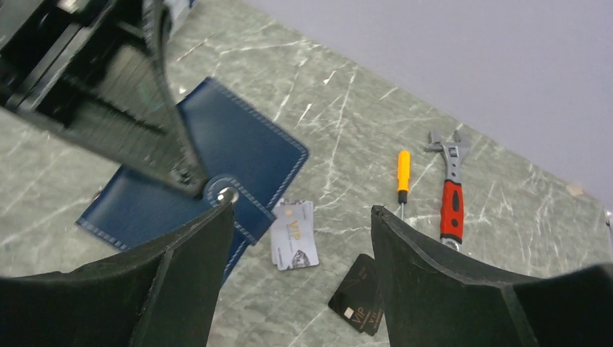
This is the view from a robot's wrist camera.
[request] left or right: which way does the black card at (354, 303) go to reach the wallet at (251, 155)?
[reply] left
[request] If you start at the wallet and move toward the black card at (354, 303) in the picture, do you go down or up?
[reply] down
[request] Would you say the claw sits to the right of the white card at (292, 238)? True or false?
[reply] True
